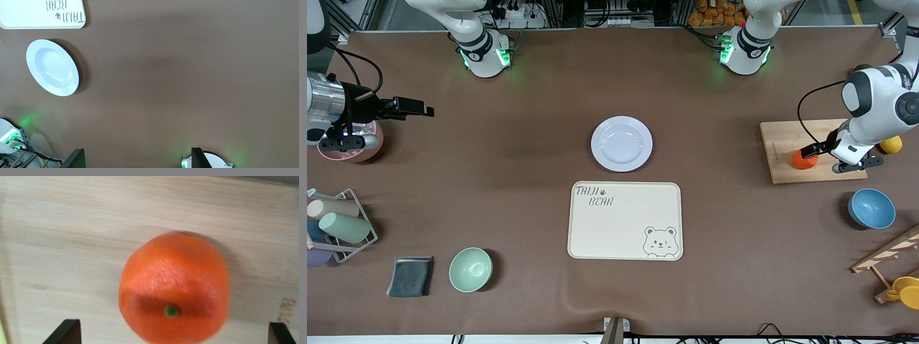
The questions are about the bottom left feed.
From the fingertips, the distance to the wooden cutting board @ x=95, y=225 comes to 4 inches.
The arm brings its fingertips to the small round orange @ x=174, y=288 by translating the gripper 0 inches left, 1 inch up and 1 inch forward.
